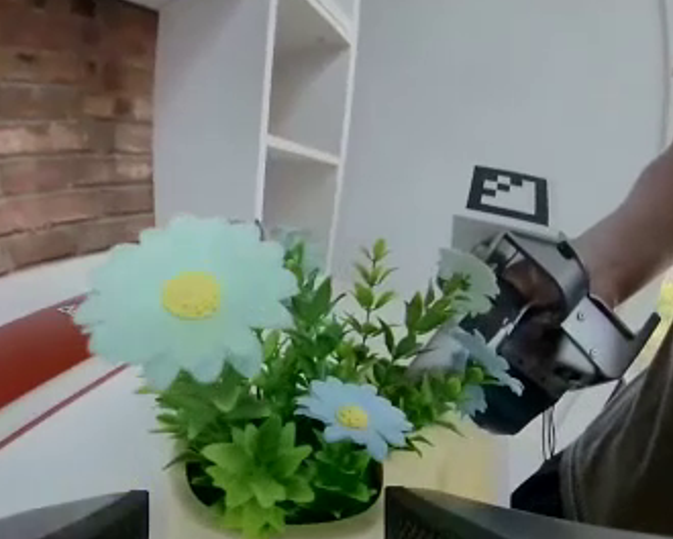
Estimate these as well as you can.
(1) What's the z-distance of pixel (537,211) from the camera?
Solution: approx. 7.4 inches
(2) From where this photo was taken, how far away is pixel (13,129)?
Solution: approx. 12.0 inches
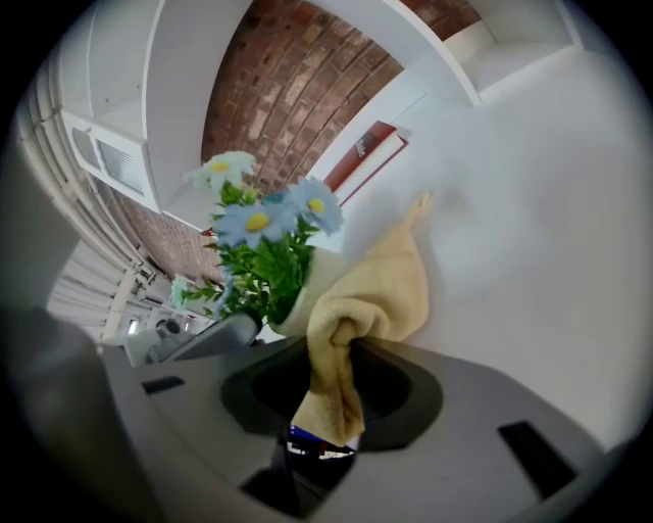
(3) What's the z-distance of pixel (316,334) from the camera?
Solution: approx. 3.5 inches
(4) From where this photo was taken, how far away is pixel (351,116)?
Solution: approx. 14.9 inches
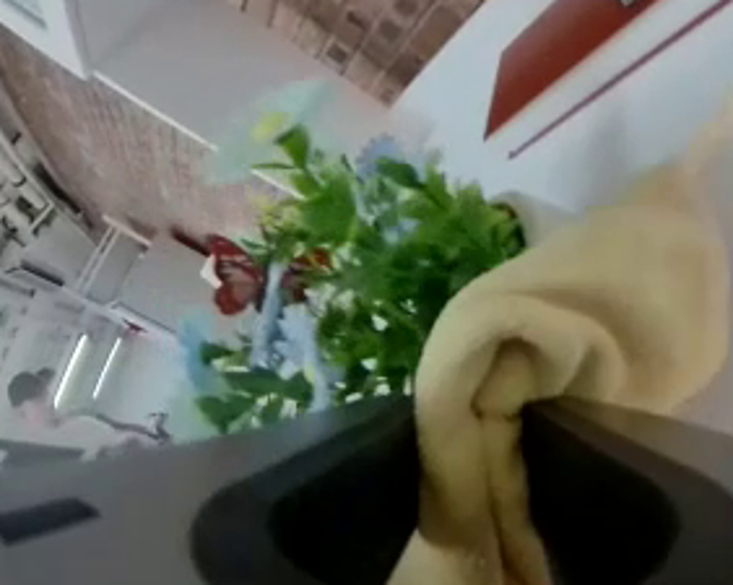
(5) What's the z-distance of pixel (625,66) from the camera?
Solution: approx. 8.5 inches
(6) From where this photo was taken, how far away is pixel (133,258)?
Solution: approx. 114.1 inches
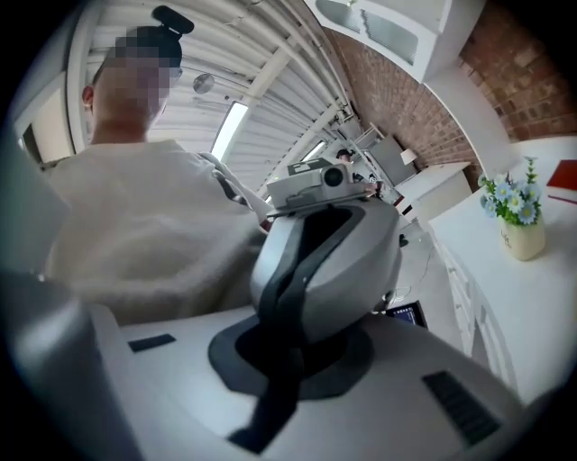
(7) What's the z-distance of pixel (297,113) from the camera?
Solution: approx. 86.8 inches
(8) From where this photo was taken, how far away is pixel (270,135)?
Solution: approx. 93.7 inches
